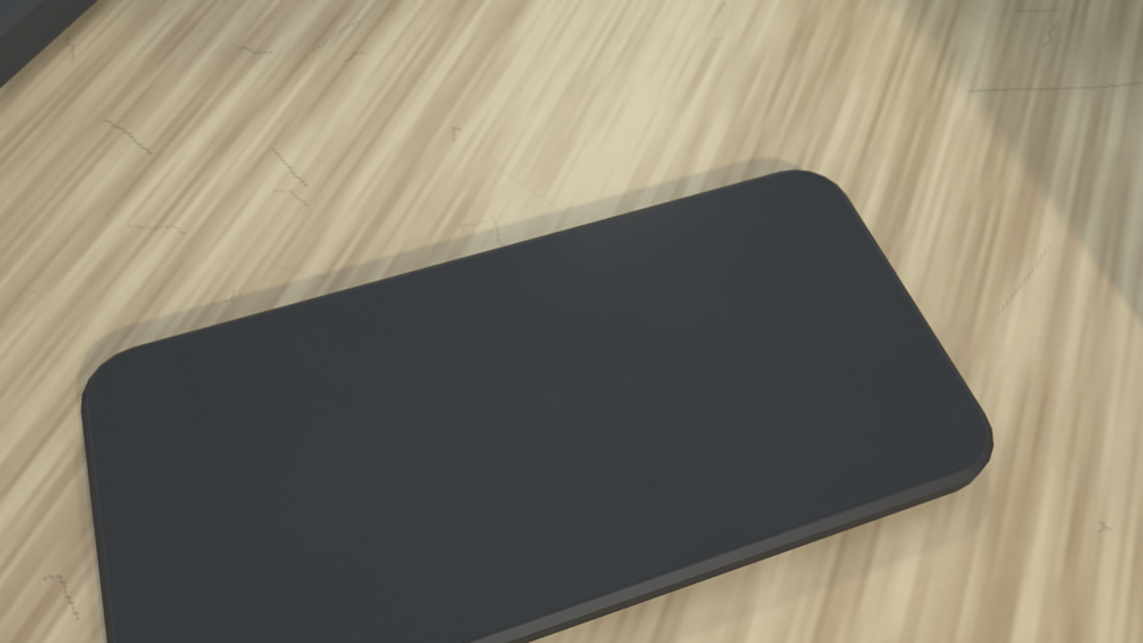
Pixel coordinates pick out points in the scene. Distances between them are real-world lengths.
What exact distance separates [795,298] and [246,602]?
0.385 feet

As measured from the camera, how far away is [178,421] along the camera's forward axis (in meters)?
0.187

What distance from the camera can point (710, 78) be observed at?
0.248m

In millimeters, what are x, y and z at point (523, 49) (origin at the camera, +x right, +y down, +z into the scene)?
(-12, -68, 252)

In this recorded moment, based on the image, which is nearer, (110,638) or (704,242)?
(110,638)

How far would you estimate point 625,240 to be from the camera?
211 mm

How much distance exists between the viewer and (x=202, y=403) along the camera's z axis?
189mm

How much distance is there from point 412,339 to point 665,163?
75 mm

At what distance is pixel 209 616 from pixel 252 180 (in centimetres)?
10.1

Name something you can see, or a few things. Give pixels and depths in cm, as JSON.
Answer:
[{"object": "phone", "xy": [525, 430], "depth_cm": 18.8}]

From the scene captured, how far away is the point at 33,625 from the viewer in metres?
0.175

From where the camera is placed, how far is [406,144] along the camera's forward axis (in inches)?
9.25

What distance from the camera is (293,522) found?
0.177 m

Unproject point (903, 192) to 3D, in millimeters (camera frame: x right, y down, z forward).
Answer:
(75, -29, 230)

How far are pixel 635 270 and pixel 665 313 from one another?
12 mm

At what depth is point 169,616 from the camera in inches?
6.62

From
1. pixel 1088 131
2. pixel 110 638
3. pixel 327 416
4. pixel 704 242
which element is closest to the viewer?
pixel 110 638

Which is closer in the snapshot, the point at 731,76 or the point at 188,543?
the point at 188,543
